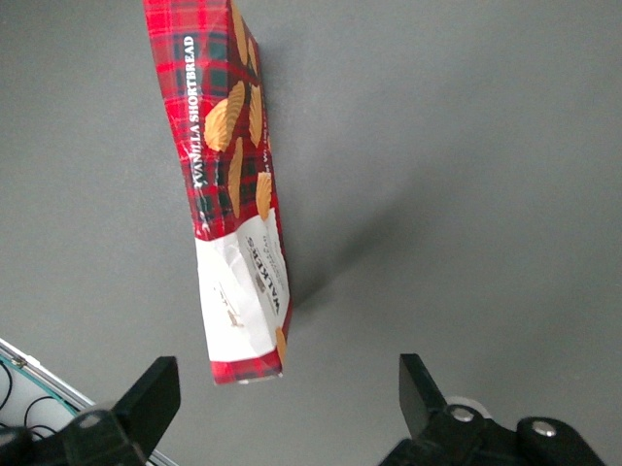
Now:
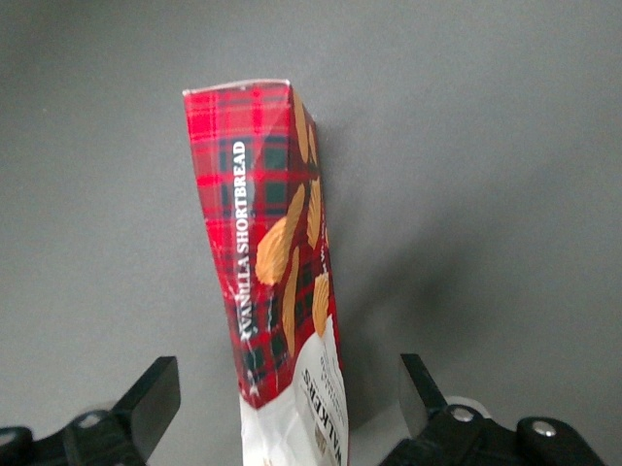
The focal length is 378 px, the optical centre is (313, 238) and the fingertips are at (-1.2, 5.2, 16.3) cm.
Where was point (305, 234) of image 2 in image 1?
[248, 130]
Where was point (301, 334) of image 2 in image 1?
[246, 211]
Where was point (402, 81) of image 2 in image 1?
[332, 8]
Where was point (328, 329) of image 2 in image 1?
[270, 218]
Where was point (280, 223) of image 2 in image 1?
[222, 103]
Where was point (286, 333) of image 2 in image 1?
[231, 198]
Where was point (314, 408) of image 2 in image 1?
[256, 264]
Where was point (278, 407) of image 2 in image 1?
[225, 244]
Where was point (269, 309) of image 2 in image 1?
[216, 169]
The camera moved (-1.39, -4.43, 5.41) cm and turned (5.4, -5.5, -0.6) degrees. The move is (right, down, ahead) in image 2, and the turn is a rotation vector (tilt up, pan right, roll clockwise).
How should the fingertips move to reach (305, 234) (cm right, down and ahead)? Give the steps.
Same point in image 1: (248, 130)
Lens distortion: small
With the camera's turn undone = (248, 130) rotated by (-5.4, 5.5, 0.6) degrees = (287, 168)
Disparity in y = 168 - 234 = -66 px
Pixels from centre = 168 - 238 = -70 px
Depth = (focal length * move down - pixels from centre * move ahead) / disparity = (378 * (-4.43) - (-70) * 5.41) / (-66) = (-1674.54 - (-378.7)) / (-66) = -1295.84 / (-66) = 19.6 cm
Right of the camera = (x - centre x) * depth / focal length = (305 - 313) * 19.6 / 378 = -0.4 cm
Down from the camera = (y - centre y) * depth / focal length = (234 - 238) * 19.6 / 378 = -0.2 cm
Offset = (right, down, depth) - fingertips = (-0.4, -0.2, 19.6) - (-1.2, 5.2, 16.3) = (0.8, -5.4, 3.3) cm
Between the fingers? no
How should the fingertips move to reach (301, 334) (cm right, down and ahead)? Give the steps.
Same point in image 1: (246, 211)
Lens distortion: small
With the camera's turn undone = (246, 211) rotated by (-5.4, 5.5, 0.6) degrees = (283, 246)
Disparity in y = 246 - 334 = -88 px
Pixels from centre = 246 - 238 = 8 px
Depth = (focal length * move down - pixels from centre * move ahead) / disparity = (378 * (-4.43) - 8 * 5.41) / (-88) = (-1674.54 - 43.28) / (-88) = -1717.82 / (-88) = 19.5 cm
Right of the camera = (x - centre x) * depth / focal length = (301 - 313) * 19.5 / 378 = -0.6 cm
Down from the camera = (y - centre y) * depth / focal length = (334 - 238) * 19.5 / 378 = 5.0 cm
Offset = (right, down, depth) - fingertips = (-0.6, 5.0, 19.5) - (-1.2, 5.2, 16.3) = (0.6, -0.2, 3.2) cm
Between the fingers? no
